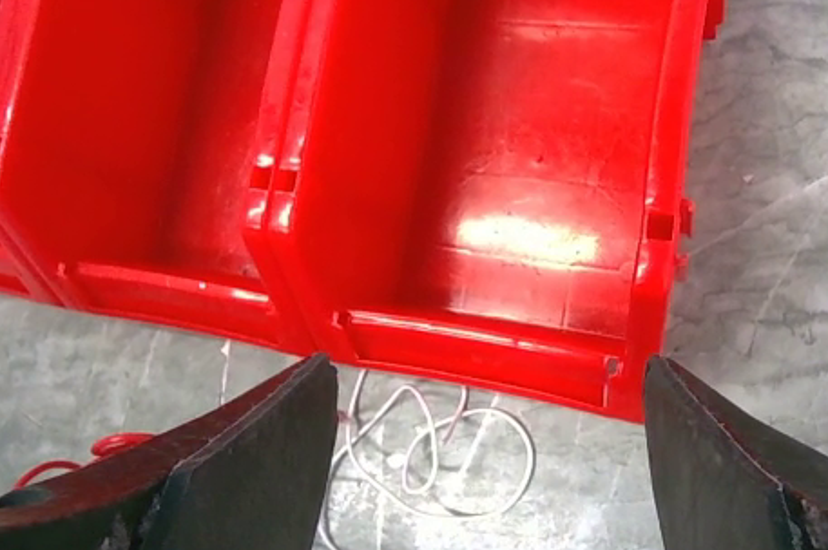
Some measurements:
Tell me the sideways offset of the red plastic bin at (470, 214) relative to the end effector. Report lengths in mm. 13 left
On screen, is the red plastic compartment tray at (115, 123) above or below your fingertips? above
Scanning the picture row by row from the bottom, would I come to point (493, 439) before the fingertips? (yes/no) yes
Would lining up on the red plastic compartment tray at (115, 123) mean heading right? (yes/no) no
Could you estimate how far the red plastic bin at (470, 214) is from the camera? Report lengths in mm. 281
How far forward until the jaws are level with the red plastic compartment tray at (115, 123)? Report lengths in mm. 153
